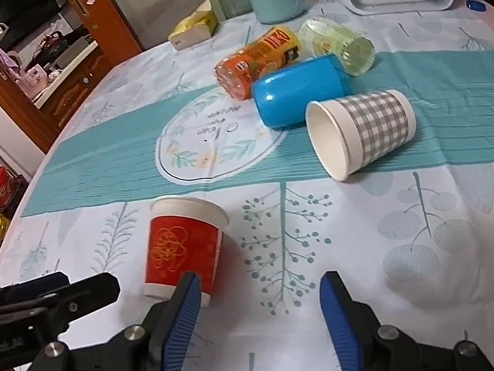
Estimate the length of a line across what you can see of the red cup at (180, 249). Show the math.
True size ≈ 5.5 cm
Edge pixels: (148, 244), (218, 255)
Size in the image = √((218 − 148)² + (255 − 244)²) = 71 px
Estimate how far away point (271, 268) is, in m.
0.229
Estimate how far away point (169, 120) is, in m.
0.418
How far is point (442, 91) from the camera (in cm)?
27.5
